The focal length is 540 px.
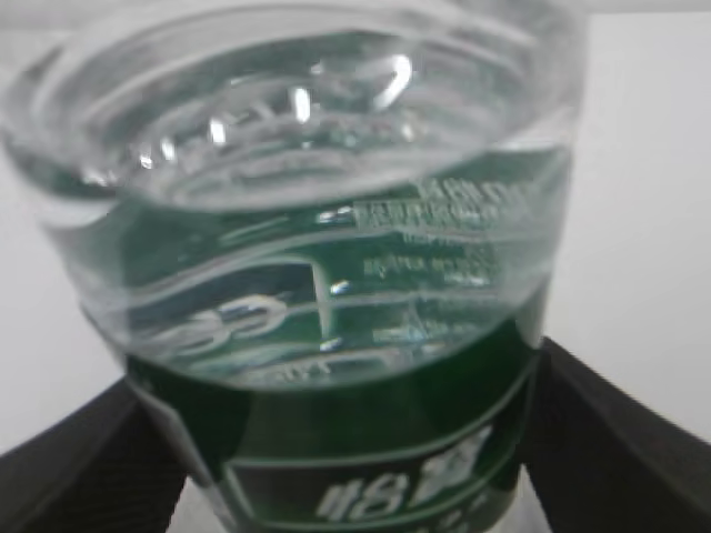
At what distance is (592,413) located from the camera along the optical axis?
8.4cm

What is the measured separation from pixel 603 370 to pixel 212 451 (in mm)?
115

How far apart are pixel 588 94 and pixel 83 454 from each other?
0.839 feet

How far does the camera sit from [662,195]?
199 millimetres

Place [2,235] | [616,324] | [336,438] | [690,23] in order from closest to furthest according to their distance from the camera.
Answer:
1. [336,438]
2. [616,324]
3. [2,235]
4. [690,23]

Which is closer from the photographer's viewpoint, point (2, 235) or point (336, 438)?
point (336, 438)

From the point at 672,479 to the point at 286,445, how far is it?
48mm

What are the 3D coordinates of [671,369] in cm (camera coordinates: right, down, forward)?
(8.3, 3.2, 14.5)

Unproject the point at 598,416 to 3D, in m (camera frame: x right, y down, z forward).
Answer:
(0.036, 0.026, 0.082)

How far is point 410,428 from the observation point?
0.210 ft

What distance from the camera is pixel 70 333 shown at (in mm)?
174

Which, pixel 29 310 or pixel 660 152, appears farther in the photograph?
pixel 660 152

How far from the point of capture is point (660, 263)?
6.84 inches

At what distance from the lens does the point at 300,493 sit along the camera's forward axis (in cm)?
7.0

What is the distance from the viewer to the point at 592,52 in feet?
0.959

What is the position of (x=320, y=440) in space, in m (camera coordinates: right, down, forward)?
(-0.004, 0.022, 0.062)

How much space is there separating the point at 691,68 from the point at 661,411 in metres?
0.204

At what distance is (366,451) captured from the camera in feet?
0.210

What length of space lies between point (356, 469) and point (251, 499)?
1.7cm

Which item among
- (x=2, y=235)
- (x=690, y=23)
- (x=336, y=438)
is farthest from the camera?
(x=690, y=23)

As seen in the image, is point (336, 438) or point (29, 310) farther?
point (29, 310)

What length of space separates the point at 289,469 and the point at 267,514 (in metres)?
0.014

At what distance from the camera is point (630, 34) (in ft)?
0.995
